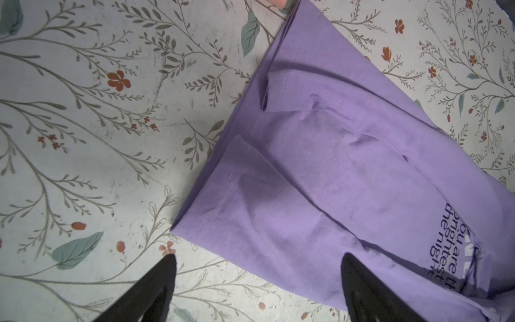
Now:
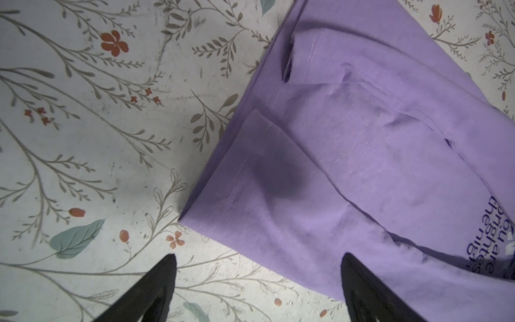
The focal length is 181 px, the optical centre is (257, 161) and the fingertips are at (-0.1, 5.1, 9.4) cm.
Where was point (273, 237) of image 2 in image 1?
[255, 243]
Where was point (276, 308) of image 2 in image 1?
[260, 312]
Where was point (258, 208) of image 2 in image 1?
[241, 218]
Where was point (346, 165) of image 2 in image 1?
[318, 179]
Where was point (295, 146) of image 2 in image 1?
[271, 166]
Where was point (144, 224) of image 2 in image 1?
[140, 236]
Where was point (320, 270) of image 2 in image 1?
[296, 273]
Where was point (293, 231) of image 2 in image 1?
[272, 238]
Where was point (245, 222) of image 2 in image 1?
[229, 231]
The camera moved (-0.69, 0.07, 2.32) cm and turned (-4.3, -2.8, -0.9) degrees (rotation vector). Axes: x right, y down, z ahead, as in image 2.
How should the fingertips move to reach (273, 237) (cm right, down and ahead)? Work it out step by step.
Match in image 1: (255, 243)
Lens distortion: small
Without the rotation = (255, 243) rotated by (4.3, 2.8, 0.9) degrees = (263, 227)
Disparity in x = 263 − 273 = -10 px
Pixels from centre = 263 − 257 = 6 px
Depth = (focal length × move right − pixels from centre × move ahead) ÷ disparity = (181 × (-0.69) − 6 × 2.32) ÷ (-10) = (-124.89 − 13.92) ÷ (-10) = -138.81 ÷ (-10) = 13.9 cm
Right of the camera ≈ 1.2 cm
Down from the camera ≈ 5.5 cm
Offset = (right, down, depth) − fingertips = (1.2, 5.5, 13.9) − (-0.1, 5.1, 9.4) = (1.3, 0.4, 4.5) cm
Between the fingers? no
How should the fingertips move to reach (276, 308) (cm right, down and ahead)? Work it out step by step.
Match in image 1: (260, 312)
Lens distortion: small, but non-square pixels can throw off triangulation
Depth by eye ≈ 15.7 cm
Right of the camera ≈ 1.6 cm
Down from the camera ≈ 12.0 cm
Offset = (right, down, depth) − fingertips = (1.6, 12.0, 15.7) − (-0.1, 5.1, 9.4) = (1.7, 6.9, 6.3) cm
Between the fingers? no
